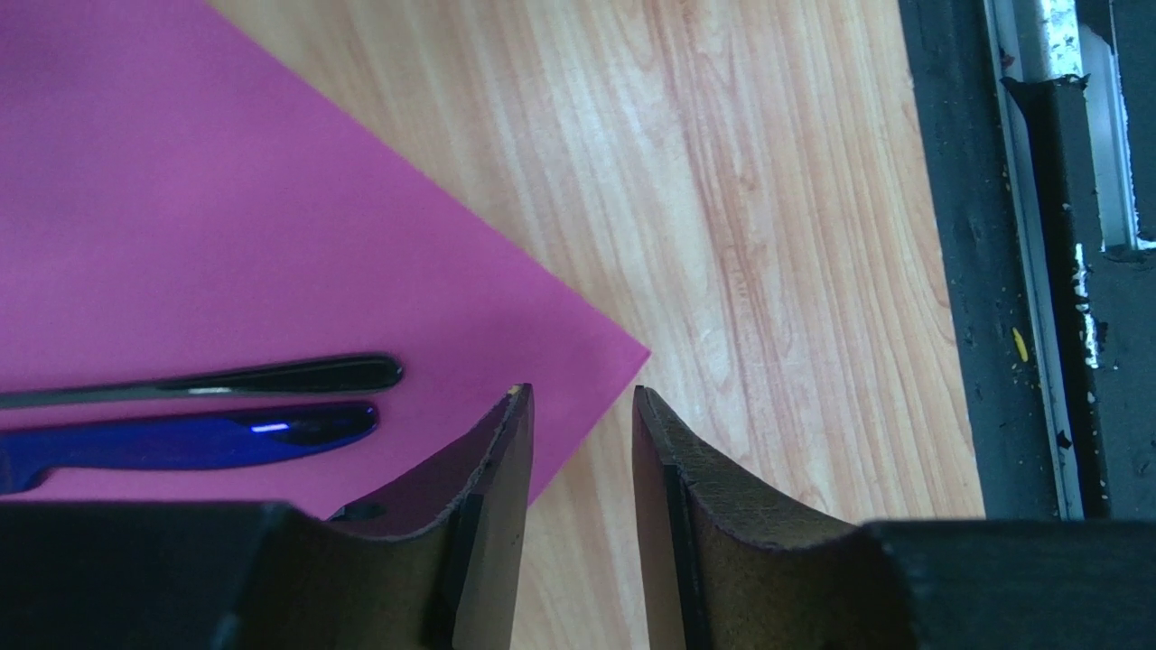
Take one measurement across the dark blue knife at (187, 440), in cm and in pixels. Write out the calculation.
Real size ~ 1.6 cm
Edge pixels: (185, 416), (190, 470)
Apparent size = sqrt((190 - 185)**2 + (470 - 416)**2) = 54 px
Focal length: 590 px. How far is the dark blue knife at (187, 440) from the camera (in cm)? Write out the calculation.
Distance from the camera = focal length * real size / apparent size = 590 * 1.6 / 54 = 17.5 cm
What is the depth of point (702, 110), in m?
0.168
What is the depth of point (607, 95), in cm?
16.6
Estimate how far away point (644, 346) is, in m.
0.176
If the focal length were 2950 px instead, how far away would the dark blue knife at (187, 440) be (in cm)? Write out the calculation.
Distance from the camera = focal length * real size / apparent size = 2950 * 1.6 / 54 = 87.4 cm
